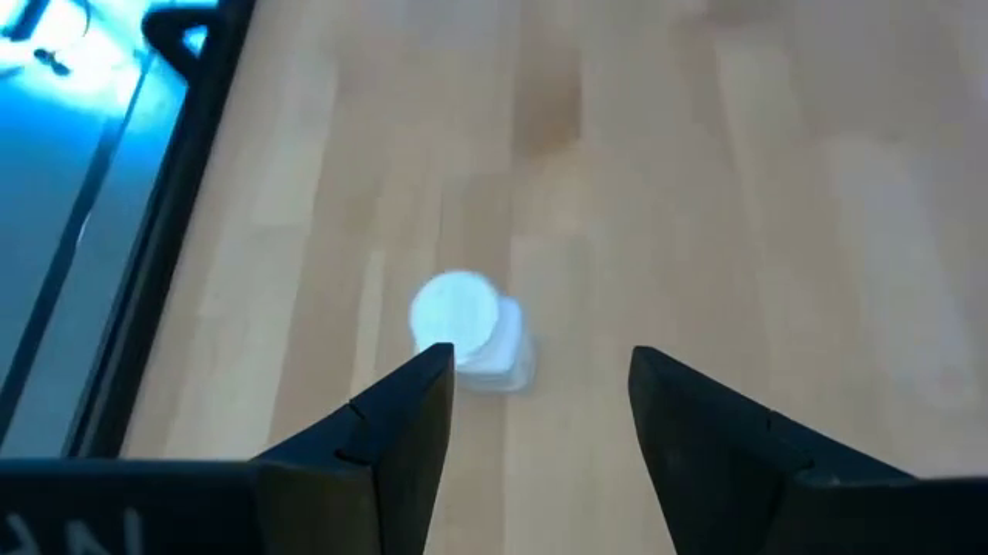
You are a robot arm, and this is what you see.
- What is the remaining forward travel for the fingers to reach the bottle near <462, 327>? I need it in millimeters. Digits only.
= 95
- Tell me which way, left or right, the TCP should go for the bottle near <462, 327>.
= left
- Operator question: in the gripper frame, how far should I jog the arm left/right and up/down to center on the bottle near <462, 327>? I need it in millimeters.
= 26 to the left, 35 down
